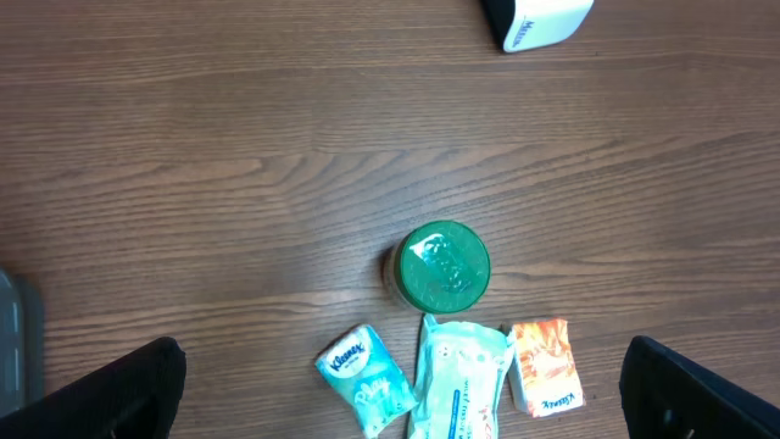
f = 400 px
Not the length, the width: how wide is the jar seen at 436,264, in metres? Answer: 0.067 m
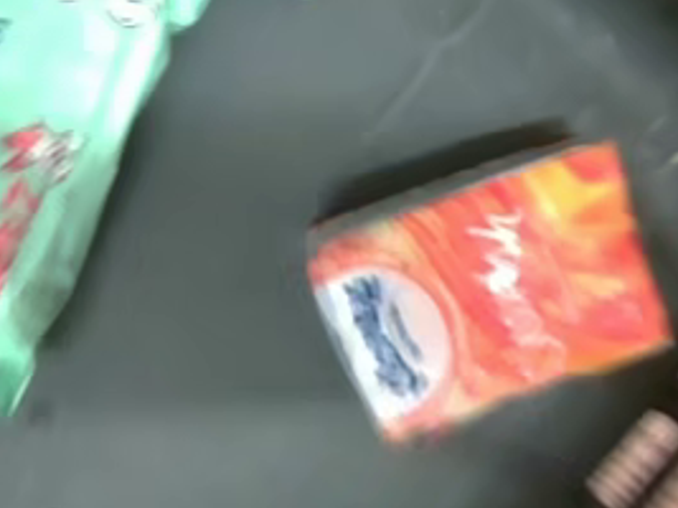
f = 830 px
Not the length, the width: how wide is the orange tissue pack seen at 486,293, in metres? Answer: 0.048 m
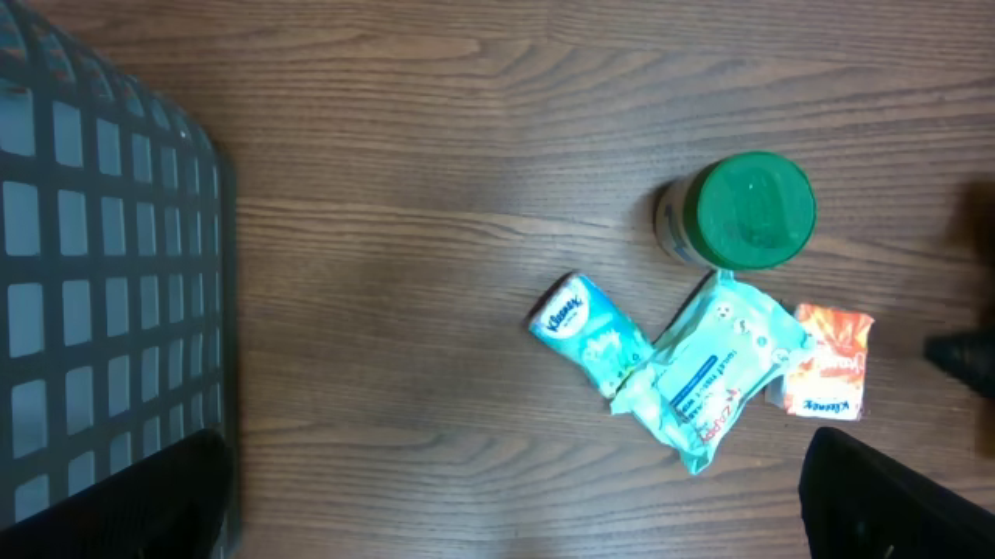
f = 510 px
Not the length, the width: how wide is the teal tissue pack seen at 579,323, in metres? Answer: 0.046 m
